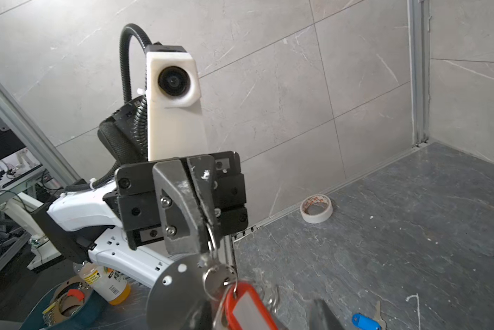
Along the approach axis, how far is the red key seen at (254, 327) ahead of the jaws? 0.9 centimetres
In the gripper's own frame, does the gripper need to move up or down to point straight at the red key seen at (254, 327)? Down
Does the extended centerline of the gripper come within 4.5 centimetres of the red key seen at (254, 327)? Yes
